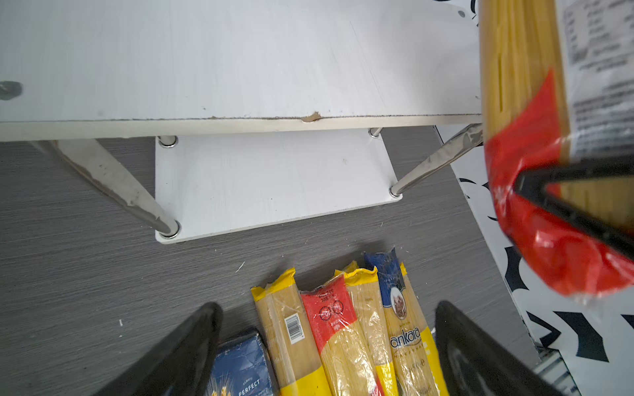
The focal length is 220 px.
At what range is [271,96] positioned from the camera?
171 millimetres

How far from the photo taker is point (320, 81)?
0.192 m

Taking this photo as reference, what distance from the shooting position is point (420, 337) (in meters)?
0.440

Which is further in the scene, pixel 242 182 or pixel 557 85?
pixel 242 182

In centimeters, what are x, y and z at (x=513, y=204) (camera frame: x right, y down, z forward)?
(13.3, 0.9, 15.5)

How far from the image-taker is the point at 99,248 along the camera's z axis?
0.378 metres

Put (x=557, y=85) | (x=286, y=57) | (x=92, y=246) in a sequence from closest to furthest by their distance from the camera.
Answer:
(x=557, y=85)
(x=286, y=57)
(x=92, y=246)

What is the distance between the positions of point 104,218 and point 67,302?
126 millimetres

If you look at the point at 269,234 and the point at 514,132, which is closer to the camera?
the point at 514,132

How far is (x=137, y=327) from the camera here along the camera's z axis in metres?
0.356

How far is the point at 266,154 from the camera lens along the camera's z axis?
0.474 metres

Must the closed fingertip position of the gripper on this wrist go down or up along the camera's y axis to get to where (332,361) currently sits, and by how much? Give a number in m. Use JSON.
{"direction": "down", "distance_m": 0.216}

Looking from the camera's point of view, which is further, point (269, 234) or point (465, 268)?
point (465, 268)

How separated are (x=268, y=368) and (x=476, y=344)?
367 millimetres

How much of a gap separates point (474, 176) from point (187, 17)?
83.2 cm

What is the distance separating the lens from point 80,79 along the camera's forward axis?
13.1cm

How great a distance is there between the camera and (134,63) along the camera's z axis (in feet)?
0.476

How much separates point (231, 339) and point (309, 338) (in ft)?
0.453

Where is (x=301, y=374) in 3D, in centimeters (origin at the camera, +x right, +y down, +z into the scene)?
(-3.4, 27.5, 35.3)

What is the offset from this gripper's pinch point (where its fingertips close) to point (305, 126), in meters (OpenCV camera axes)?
(-0.015, -0.100, 0.090)

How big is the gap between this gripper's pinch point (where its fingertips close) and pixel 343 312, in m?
0.346

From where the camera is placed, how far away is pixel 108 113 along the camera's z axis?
13.0cm

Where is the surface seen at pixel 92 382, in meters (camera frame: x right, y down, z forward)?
(-0.332, 0.259, 0.319)

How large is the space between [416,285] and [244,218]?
0.428 metres

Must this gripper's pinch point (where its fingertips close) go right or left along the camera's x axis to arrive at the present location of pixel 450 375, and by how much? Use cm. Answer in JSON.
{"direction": "right", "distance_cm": 4.5}

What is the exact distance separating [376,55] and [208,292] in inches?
17.30

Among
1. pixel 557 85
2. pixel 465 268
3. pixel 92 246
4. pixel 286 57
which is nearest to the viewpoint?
pixel 557 85
